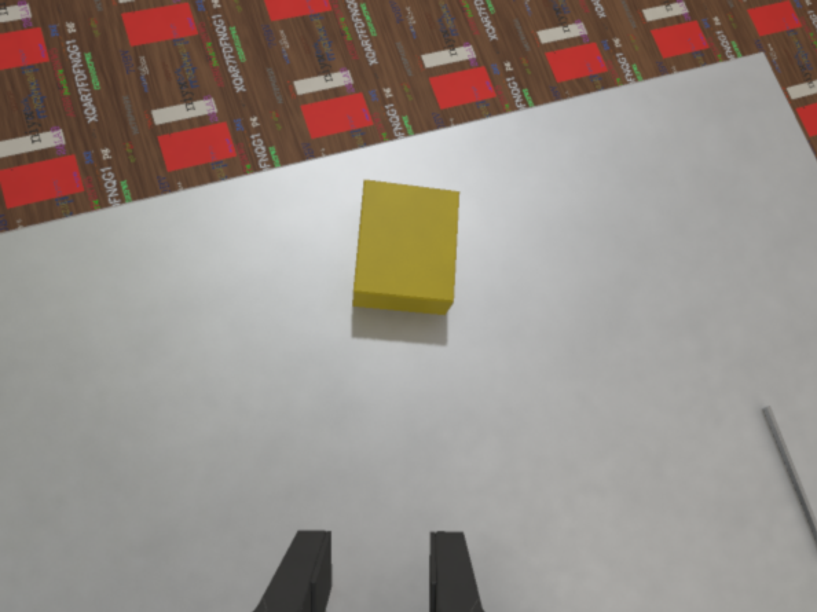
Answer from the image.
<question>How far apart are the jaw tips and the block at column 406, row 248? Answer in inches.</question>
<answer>approximately 6.4 inches</answer>
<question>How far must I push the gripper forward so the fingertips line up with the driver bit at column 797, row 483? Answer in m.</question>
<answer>approximately 0.146 metres</answer>
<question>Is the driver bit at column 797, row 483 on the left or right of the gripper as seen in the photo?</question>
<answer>right</answer>
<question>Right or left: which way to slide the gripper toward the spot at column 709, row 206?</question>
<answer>right</answer>
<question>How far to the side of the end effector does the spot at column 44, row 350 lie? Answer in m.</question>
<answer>left by 0.165 metres</answer>
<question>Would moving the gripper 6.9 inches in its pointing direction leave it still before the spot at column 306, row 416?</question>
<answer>nope</answer>
